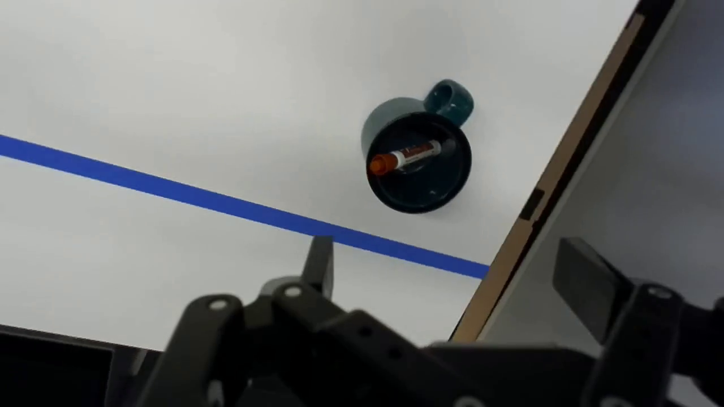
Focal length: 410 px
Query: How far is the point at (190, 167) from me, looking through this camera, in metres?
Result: 0.464 m.
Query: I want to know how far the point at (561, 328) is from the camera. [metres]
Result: 1.237 m.
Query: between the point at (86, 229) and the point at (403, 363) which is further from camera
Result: The point at (86, 229).
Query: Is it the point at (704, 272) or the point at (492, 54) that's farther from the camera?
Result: The point at (704, 272).
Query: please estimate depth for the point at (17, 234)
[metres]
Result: 0.480 m.
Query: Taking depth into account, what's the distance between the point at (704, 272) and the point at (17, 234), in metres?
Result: 1.185 m.
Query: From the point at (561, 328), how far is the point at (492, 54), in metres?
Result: 1.055 m.
